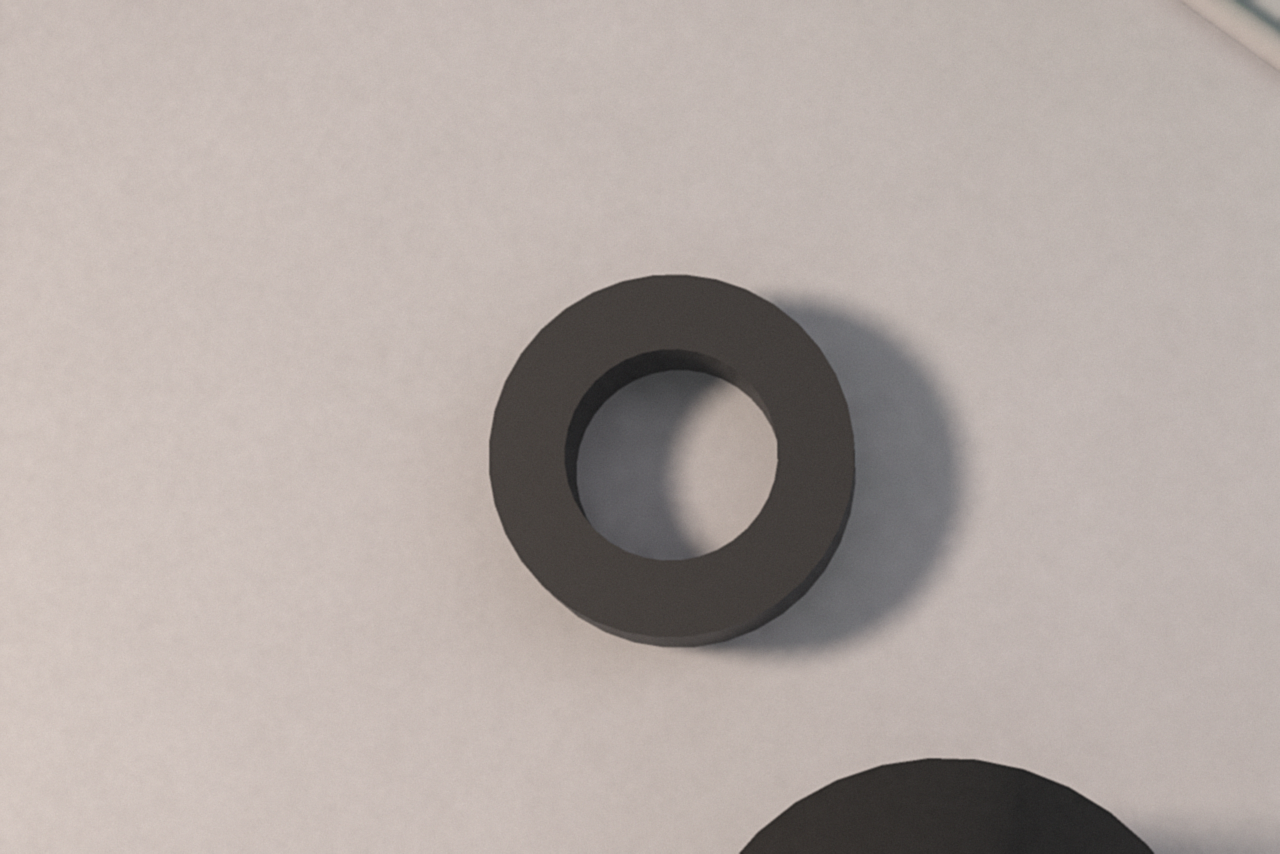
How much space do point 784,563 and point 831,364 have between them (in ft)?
0.128

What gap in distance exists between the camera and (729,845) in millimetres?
488

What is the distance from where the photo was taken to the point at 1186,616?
488 mm

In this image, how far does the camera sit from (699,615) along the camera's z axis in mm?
475

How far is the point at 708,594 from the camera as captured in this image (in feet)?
1.558

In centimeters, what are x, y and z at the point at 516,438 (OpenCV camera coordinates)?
(-1.9, 0.2, 48.1)

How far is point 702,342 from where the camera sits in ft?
1.577

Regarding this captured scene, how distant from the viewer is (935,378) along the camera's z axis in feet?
1.629

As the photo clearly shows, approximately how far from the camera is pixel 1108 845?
1.110 ft

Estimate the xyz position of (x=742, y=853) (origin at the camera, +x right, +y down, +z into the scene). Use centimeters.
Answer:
(1.1, 4.7, 35.0)

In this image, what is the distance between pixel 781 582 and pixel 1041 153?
0.082 meters

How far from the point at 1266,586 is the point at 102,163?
19.5cm

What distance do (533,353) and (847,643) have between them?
0.066 m

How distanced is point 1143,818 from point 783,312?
94 millimetres

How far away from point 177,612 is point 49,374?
4.4 centimetres

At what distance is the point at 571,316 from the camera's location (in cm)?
48.3

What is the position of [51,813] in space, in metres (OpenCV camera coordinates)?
(-0.091, 0.060, 0.497)

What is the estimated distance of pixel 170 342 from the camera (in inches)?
19.95
